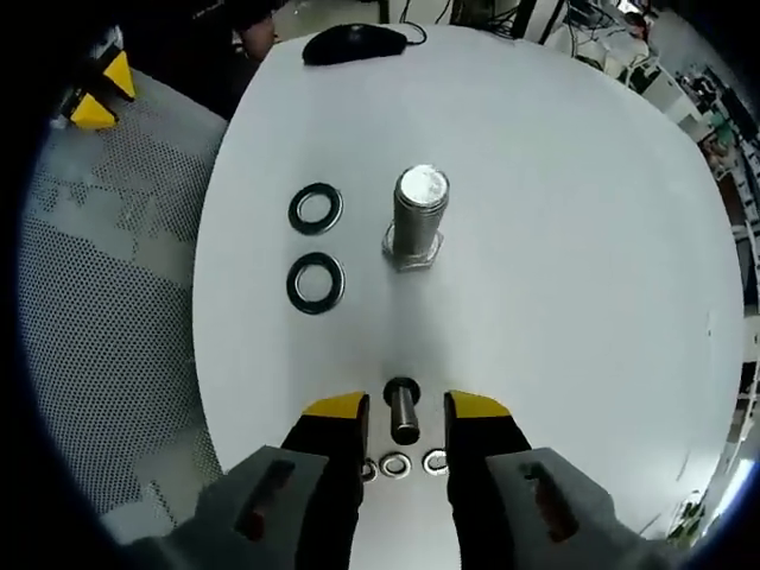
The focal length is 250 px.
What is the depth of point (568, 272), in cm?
14.2
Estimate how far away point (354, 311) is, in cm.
13.7
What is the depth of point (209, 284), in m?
0.141
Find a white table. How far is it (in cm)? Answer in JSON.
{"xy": [570, 297], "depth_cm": 13.9}
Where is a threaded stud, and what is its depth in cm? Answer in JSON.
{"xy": [418, 214], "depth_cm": 8.2}
